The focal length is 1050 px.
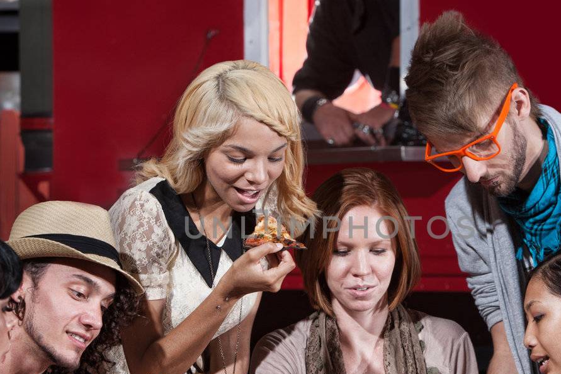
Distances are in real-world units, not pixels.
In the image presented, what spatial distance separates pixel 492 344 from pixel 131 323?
1619 mm

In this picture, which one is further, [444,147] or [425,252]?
[425,252]

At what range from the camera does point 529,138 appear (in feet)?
9.37

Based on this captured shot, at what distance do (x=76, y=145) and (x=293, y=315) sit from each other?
6.54 ft

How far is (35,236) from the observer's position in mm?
2500

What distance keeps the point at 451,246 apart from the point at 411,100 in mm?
1592

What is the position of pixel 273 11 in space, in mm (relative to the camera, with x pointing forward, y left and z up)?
(4973, 31, 825)

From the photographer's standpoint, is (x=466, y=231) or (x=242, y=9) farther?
(x=242, y=9)

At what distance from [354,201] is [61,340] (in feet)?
3.13

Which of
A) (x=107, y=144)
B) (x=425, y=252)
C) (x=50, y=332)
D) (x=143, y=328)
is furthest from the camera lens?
(x=107, y=144)

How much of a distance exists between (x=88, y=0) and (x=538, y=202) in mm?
3125

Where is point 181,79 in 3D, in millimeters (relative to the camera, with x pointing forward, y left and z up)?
(5189, 482, 527)

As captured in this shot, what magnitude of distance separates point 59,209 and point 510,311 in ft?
4.39

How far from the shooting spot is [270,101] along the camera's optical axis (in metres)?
2.82

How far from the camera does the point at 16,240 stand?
8.16 ft

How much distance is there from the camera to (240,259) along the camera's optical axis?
8.80 feet

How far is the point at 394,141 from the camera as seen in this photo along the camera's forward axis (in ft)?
14.8

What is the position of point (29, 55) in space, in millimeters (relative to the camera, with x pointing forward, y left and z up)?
(5894, 1383, 722)

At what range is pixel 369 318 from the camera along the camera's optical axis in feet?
9.94

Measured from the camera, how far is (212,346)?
3025mm

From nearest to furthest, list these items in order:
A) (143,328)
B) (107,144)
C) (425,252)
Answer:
(143,328)
(425,252)
(107,144)

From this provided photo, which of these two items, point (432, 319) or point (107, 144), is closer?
point (432, 319)

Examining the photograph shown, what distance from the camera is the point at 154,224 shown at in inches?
111
